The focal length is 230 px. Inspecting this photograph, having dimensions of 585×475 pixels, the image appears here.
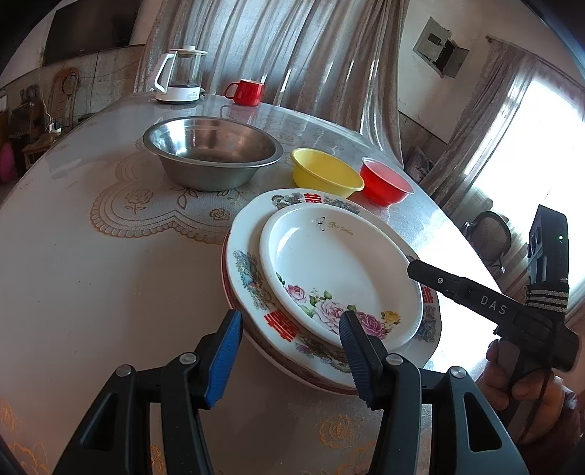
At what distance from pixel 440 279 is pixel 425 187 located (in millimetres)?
2572

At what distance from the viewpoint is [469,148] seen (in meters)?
1.715

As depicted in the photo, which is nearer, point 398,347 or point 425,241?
point 398,347

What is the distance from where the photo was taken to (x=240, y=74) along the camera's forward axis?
55.36 inches

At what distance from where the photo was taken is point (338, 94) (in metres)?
1.564

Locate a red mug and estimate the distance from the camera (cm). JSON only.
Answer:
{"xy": [246, 92], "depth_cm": 61.2}

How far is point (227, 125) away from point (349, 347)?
1.038ft

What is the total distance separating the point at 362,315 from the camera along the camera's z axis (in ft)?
0.565

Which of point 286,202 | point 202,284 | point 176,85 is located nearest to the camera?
point 202,284

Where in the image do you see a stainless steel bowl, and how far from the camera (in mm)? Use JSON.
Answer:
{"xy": [213, 152], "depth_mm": 293}

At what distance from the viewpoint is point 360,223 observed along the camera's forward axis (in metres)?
0.237

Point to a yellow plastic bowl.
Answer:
(326, 174)

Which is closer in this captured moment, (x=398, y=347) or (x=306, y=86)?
(x=398, y=347)

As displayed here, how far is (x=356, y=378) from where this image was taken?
77 mm

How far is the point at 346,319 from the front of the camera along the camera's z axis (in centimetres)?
10.3

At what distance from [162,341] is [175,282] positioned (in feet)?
0.160

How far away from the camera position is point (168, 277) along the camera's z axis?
15.6 cm

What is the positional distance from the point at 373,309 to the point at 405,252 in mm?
85

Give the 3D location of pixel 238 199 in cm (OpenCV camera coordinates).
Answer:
(-6.3, -4.5, 25.9)

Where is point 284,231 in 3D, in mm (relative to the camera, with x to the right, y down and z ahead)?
(-7, -5, 194)

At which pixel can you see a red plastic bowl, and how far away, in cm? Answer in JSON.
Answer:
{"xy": [385, 182], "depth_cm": 34.9}
